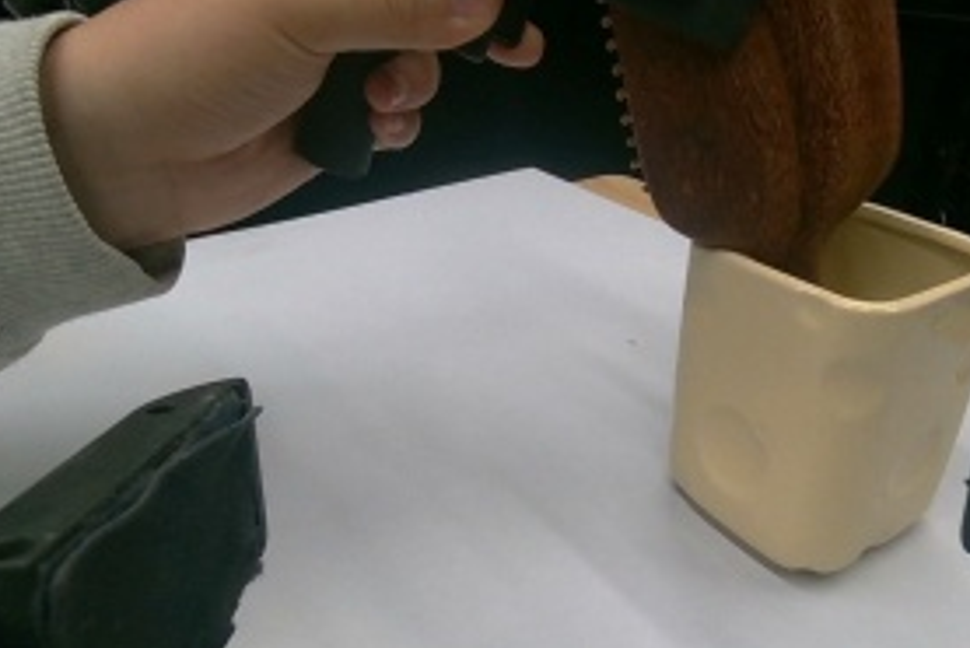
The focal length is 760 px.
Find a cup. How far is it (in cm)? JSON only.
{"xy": [828, 411], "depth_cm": 22.6}
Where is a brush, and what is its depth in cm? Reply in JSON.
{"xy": [768, 96], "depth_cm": 21.4}
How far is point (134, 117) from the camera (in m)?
0.205
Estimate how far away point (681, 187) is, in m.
0.239
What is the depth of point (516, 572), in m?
0.272
